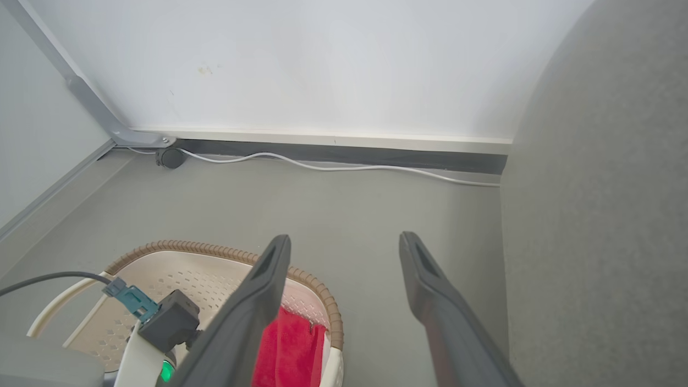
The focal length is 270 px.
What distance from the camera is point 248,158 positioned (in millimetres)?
704

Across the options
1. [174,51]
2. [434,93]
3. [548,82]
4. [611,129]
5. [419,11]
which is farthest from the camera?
[174,51]

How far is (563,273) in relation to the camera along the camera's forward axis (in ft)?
0.51

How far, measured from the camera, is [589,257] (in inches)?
5.38

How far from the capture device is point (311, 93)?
1.776ft

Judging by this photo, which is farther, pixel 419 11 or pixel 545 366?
pixel 419 11

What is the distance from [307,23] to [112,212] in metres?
0.63

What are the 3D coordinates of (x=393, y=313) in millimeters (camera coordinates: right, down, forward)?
(69, 170, 371)

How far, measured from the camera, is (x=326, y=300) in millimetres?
234

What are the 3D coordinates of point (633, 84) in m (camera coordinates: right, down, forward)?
(0.154, -0.058, 0.142)

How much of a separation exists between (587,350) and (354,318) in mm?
293

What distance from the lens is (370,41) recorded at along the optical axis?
0.44 meters

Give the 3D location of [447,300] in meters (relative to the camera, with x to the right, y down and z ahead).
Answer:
(0.029, 0.030, 0.074)

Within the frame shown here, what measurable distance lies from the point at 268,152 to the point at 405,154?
1.096 feet

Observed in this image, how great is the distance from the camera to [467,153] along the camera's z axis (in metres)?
0.52

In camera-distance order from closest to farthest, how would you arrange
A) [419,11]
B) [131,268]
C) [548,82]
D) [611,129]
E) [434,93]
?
[611,129] → [548,82] → [131,268] → [419,11] → [434,93]

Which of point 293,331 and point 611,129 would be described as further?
point 293,331

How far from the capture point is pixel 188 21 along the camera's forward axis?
0.51m

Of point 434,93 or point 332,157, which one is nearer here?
point 434,93

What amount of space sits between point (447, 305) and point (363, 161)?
0.54m

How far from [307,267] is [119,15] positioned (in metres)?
0.62

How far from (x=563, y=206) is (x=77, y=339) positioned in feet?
1.51

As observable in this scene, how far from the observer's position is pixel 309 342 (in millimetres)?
278
